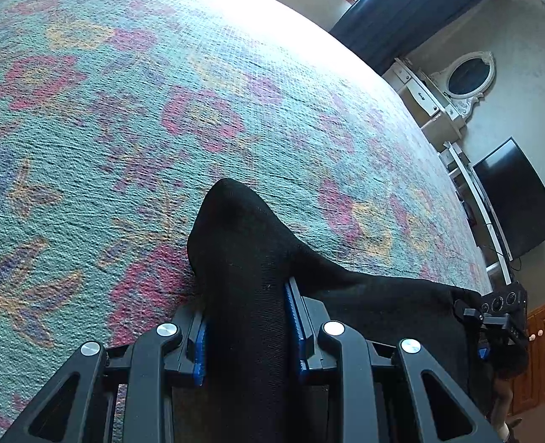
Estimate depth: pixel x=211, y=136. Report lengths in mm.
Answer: 183 millimeters
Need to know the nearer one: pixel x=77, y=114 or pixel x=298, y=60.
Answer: Pixel x=77, y=114
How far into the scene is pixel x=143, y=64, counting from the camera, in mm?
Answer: 178 millimeters
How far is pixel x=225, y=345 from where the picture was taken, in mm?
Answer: 91 millimeters
